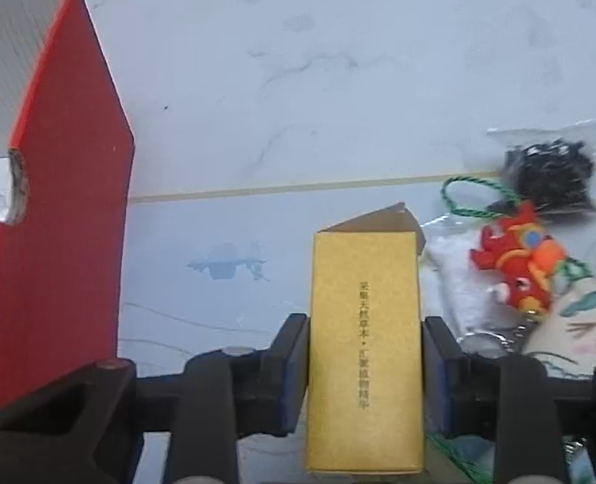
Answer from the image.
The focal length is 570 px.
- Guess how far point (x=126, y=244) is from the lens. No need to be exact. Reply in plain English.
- I'd estimate 28 cm.
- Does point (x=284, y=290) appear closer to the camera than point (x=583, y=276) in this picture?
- No.
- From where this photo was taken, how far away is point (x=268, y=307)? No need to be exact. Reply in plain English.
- It's about 26 cm away.
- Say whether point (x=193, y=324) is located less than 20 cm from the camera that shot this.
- No.
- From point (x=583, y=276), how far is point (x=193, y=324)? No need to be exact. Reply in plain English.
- Just about 17 cm.
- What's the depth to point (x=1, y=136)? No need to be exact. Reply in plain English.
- 29 cm.
